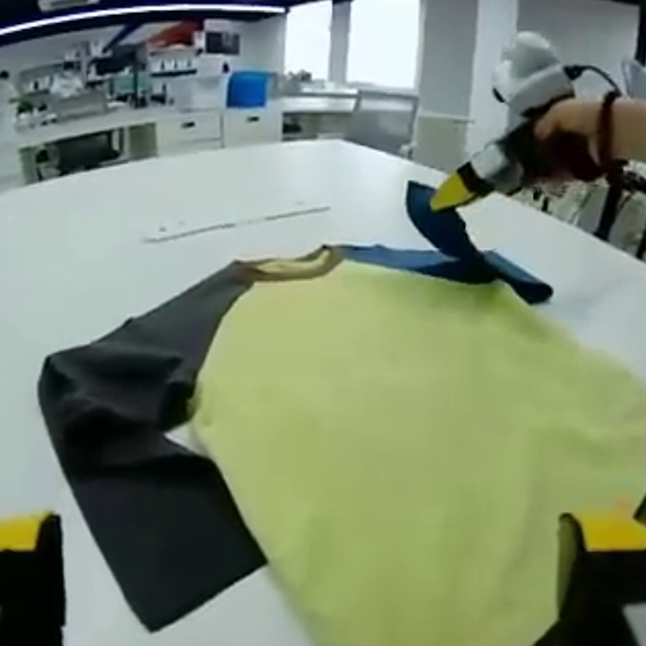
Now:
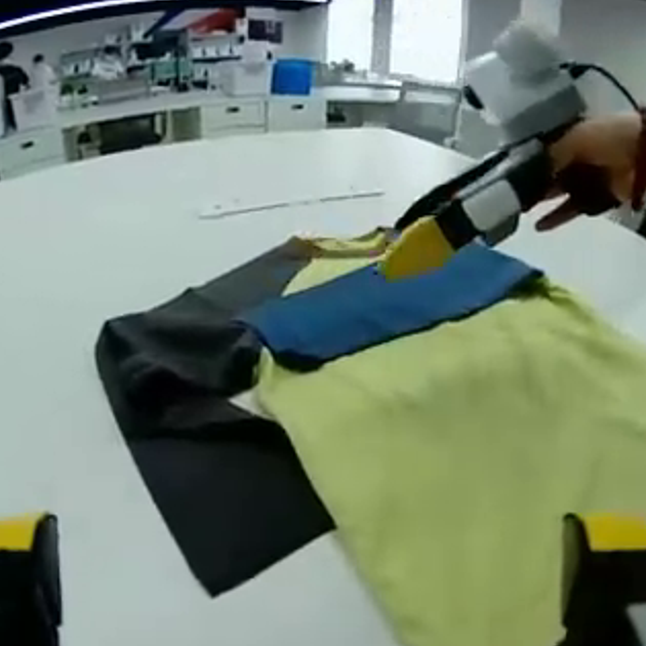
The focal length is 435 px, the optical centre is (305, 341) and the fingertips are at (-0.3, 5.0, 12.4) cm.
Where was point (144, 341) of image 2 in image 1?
[83, 377]
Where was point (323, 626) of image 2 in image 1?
out of view
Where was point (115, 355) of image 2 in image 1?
[56, 392]
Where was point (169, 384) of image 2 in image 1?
[106, 422]
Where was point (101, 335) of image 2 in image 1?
[43, 371]
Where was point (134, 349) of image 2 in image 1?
[73, 386]
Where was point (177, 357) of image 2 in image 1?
[114, 394]
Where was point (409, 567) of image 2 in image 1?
[343, 600]
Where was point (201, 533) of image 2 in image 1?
[138, 571]
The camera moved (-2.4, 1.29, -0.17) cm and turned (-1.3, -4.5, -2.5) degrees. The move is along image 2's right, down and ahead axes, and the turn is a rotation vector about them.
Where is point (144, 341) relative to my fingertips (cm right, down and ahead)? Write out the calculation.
Match in image 1: (83, 377)
Lens distortion: too large to triangulate
Estimated depth ≈ 31.3 cm
Right of the camera ≈ -12.2 cm
Down from the camera ≈ 0.0 cm
Offset = (right, down, depth) − fingertips = (-12.2, 0.0, 31.3) − (-0.3, 5.0, 12.4) = (-11.9, -5.0, 18.9) cm
Between the fingers? no
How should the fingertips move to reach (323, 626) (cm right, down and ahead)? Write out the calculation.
Match in image 1: out of view, so can't triangulate
Estimated depth ≈ 16.8 cm
Right of the camera ≈ 0.8 cm
Down from the camera ≈ 13.0 cm
Offset = (right, down, depth) − fingertips = (0.8, 13.0, 16.8) − (-0.3, 5.0, 12.4) = (1.1, 8.0, 4.4) cm
Between the fingers? no
